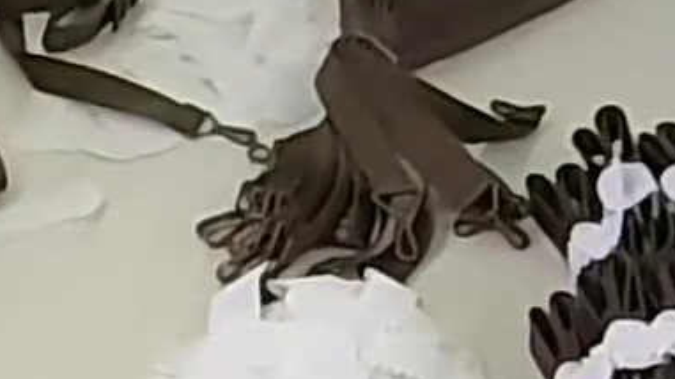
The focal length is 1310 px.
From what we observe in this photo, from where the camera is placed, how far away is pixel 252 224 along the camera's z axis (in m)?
1.071

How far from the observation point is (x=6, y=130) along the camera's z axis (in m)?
1.194

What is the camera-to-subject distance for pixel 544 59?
132.4 centimetres

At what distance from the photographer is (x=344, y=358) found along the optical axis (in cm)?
90.8

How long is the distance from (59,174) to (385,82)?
0.299m

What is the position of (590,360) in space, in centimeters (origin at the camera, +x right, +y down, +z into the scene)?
(17.4, 11.7, 88.9)

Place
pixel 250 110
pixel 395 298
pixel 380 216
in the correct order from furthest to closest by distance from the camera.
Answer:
pixel 250 110 → pixel 380 216 → pixel 395 298

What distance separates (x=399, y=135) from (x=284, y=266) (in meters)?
0.192

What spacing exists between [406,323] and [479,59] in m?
0.452

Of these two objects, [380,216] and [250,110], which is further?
[250,110]

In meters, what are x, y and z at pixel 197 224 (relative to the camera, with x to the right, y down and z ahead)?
(-0.117, 0.029, 1.100)

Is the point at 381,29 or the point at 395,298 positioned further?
the point at 381,29

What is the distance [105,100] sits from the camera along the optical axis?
1.261 meters

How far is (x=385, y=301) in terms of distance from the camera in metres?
0.969

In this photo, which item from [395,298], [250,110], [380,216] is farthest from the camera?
[250,110]

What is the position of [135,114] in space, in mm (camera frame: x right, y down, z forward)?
(-189, -70, 1241)

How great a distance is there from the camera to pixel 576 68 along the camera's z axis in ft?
4.261

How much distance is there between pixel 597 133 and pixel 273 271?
30.9cm

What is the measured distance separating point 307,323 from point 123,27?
538mm

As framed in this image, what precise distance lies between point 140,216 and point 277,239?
131 millimetres

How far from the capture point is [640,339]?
86.9 cm

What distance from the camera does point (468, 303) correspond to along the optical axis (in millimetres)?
1001
